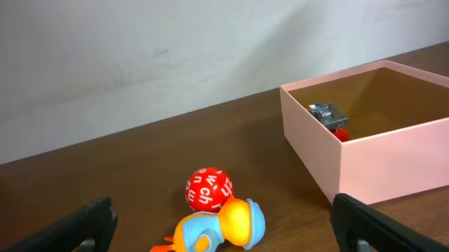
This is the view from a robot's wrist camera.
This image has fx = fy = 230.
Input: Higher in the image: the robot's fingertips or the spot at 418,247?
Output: the robot's fingertips
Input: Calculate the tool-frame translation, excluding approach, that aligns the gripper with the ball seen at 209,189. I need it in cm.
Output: left: 2.0 cm / down: 12.5 cm
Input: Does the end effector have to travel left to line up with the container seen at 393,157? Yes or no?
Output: no
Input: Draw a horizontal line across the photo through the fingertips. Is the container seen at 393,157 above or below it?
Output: above
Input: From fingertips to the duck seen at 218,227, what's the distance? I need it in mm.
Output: 171 mm
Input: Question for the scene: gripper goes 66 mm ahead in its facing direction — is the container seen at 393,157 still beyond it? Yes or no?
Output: yes
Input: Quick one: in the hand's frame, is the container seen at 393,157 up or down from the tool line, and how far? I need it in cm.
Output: down: 5.9 cm
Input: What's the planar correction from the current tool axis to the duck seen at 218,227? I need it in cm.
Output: left: 0.7 cm / down: 13.6 cm
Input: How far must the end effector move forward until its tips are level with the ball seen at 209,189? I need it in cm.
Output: 15.2 cm
